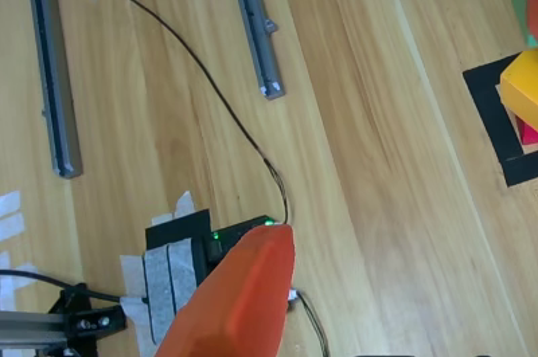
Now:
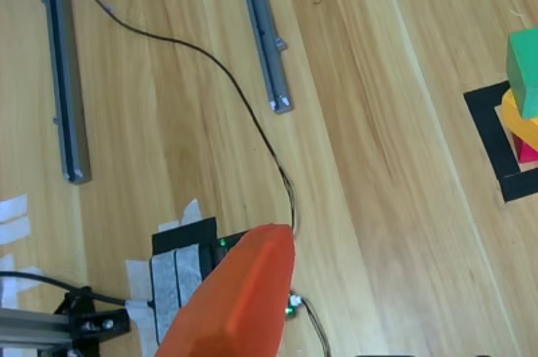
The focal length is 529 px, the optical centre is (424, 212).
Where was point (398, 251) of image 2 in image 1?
[397, 241]
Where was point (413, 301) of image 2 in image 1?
[413, 292]
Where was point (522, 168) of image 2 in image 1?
[525, 150]
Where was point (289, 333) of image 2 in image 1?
[288, 330]
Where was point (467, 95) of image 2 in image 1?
[466, 74]
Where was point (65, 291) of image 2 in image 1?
[60, 289]
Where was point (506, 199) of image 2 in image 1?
[509, 183]
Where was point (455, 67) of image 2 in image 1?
[453, 45]
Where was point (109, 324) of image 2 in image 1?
[105, 321]
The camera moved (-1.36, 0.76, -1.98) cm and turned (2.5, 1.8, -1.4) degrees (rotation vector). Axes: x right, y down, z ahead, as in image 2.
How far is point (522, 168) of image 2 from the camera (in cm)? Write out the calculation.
Same point in image 1: (525, 150)
Lens distortion: small
Without the rotation = (525, 150) rotated by (-2.5, -1.8, 1.4) degrees = (509, 176)
Parallax in x = 509 − 522 = -13 px
Pixels from centre = 509 − 424 = 85 px
Depth = (focal length × move right − pixels from centre × move ahead) ÷ parallax = (529 × (-1.36) − 85 × (-1.98)) ÷ (-13) = (-719.44 − (-168.3)) ÷ (-13) = -551.14 ÷ (-13) = 42.4 cm
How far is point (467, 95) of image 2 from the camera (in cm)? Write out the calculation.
Same point in image 1: (466, 74)
Lens distortion: small
Without the rotation = (466, 74) rotated by (-2.5, -1.8, 1.4) degrees = (452, 99)
Parallax in x = 452 − 467 = -15 px
Pixels from centre = 452 − 424 = 28 px
Depth = (focal length × move right − pixels from centre × move ahead) ÷ parallax = (529 × (-1.36) − 28 × (-1.98)) ÷ (-15) = (-719.44 − (-55.44)) ÷ (-15) = -664 ÷ (-15) = 44.3 cm
